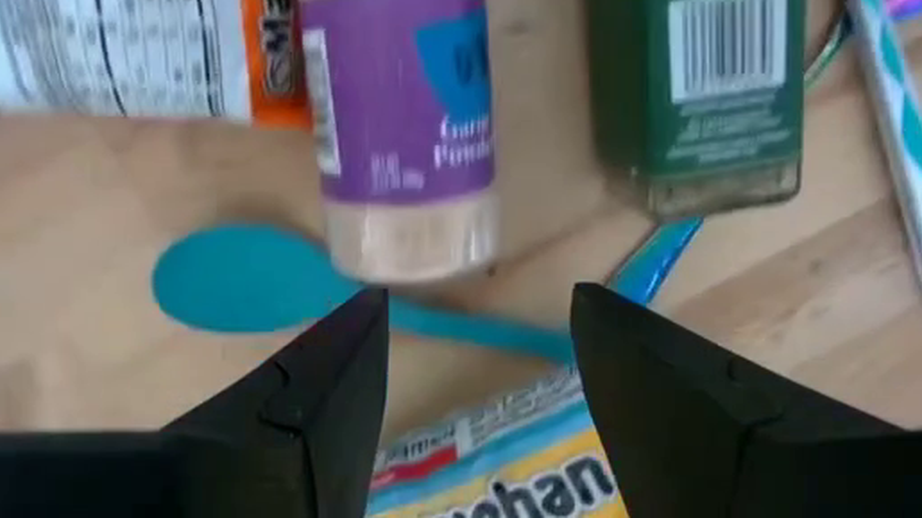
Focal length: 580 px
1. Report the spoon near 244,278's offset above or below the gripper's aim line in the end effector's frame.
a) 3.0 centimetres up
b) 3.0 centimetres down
b
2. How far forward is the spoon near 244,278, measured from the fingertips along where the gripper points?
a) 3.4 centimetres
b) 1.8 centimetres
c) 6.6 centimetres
c
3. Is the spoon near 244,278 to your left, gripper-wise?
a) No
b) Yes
b
